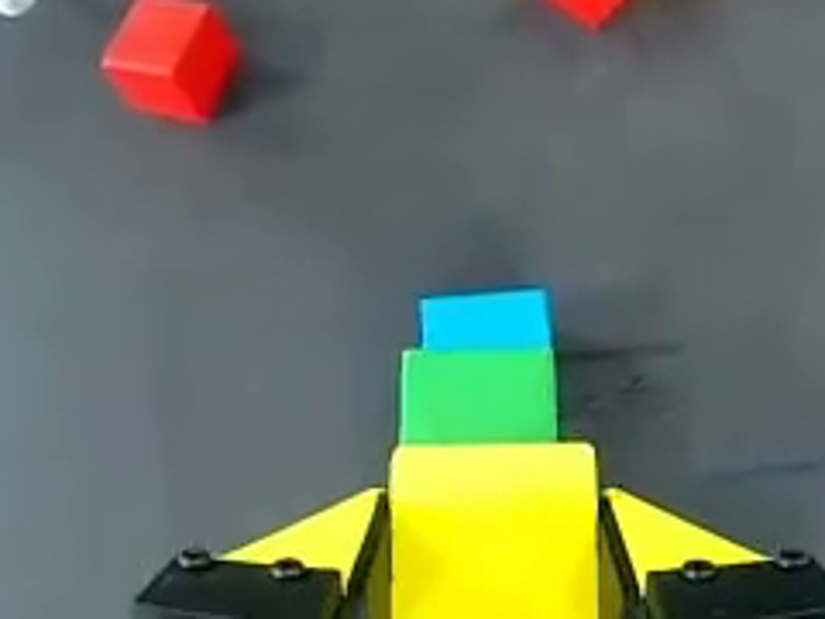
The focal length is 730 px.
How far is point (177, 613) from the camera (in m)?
0.069
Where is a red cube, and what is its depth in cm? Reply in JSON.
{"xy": [173, 53], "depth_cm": 20.2}
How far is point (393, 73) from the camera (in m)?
0.231
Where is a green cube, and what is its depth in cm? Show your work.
Position in the image: (455, 397)
Endpoints: (400, 397), (555, 397)
Size in pixels = 555 − 400 = 155 px
Real size ≈ 2.9 cm
Distance = focal length × real size / size in pixels = 730 × 2.9 / 155 = 13.7 cm
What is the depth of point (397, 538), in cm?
10.3
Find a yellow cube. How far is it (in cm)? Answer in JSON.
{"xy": [493, 520], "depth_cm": 10.4}
